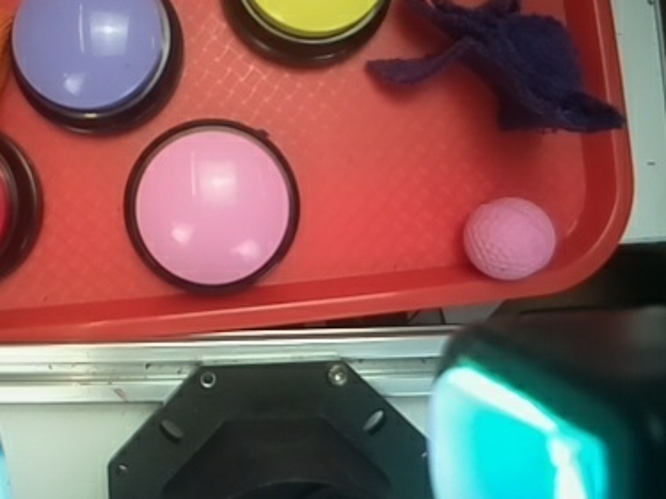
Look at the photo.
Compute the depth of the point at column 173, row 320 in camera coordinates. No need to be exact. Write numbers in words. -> twenty-nine centimetres
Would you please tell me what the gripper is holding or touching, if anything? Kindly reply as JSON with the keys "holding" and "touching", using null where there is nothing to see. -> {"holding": null, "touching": null}
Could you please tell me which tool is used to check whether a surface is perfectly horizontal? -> A spirit level.
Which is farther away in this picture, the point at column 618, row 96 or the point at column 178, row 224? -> the point at column 618, row 96
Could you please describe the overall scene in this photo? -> A red tray with a textured surface holds several round, domed buttons in different colours, along with a textured ball and a piece of dark cloth. Below the tray are a metal rail and a black mounting plate on a light surface. A dark object with a glowing teal area is blurred in the lower right corner.
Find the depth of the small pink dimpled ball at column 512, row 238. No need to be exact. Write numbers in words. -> thirty centimetres
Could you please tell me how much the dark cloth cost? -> I'm sorry, but the photo can't tell me what the cloth cost.
